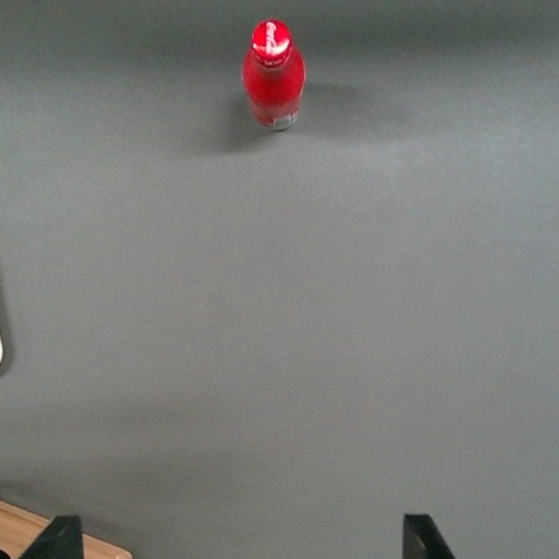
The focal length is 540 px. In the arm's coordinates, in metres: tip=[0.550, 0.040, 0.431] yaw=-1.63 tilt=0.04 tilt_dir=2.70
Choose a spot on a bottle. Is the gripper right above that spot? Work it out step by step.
Bottle: pixel (272, 64)
Where the gripper would land: (270, 319)
Error right in the image ~ 0.008 m
Error up in the image ~ 0.217 m
Image right, in the arm's axes = (cos(yaw), sin(yaw)) = (cos(-1.63), sin(-1.63)) = (-0.059, -0.998)
Image up, in the arm's axes = (-sin(yaw), cos(yaw)) = (0.998, -0.059)
Move = error right * image right + error up * image up = 0.008 * (-0.059, -0.998) + 0.217 * (0.998, -0.059) = (0.216, -0.021) m
New position = tip + move = (0.550, 0.040) + (0.216, -0.021) = (0.766, 0.019) m
Length of the move = sqrt(0.216**2 + (-0.021)**2) = 0.217 m
Lined up (within 0.02 m)? 0.217 >= 0.02, so no
